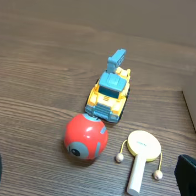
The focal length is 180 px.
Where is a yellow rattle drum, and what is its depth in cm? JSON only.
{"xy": [141, 158], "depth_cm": 24.6}
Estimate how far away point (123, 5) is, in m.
0.524
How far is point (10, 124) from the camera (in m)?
0.271
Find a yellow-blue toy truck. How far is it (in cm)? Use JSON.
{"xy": [110, 93], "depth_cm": 27.3}
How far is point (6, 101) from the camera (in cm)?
30.3
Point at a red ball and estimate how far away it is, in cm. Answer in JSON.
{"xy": [86, 138], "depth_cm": 21.1}
